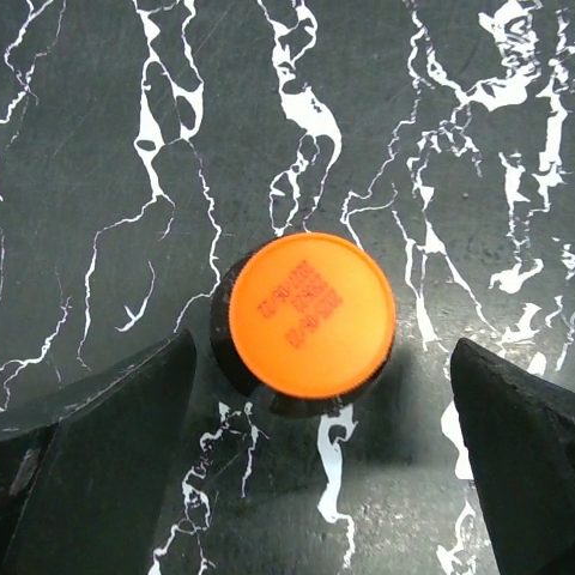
width across the orange cap ... 2.8 cm
